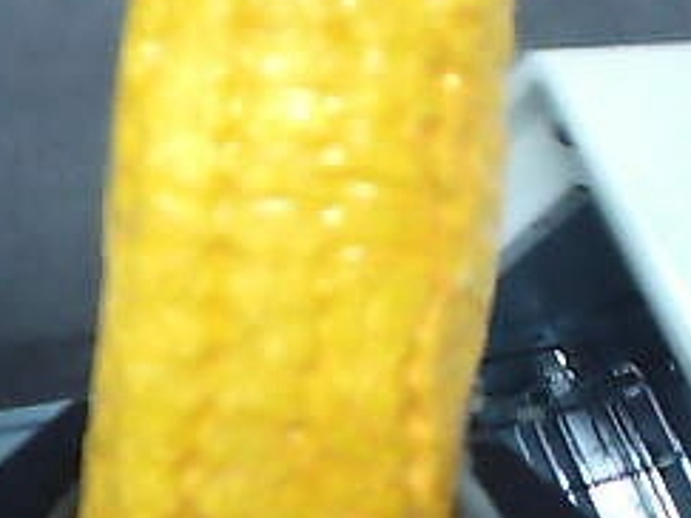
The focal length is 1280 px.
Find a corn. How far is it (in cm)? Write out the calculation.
Position in the image: (300, 331)
Opposite edges: (103, 262), (491, 295)
Span in pixels = √((491 - 103)² + (295 - 262)²) = 389 px
Real span ≈ 3.0 cm
Distance from the camera = focal length × real span / span in pixels = 1280 × 3.0 / 389 = 9.9 cm
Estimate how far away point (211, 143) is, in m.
0.095
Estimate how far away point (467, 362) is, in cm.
10.1
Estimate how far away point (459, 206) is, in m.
0.097
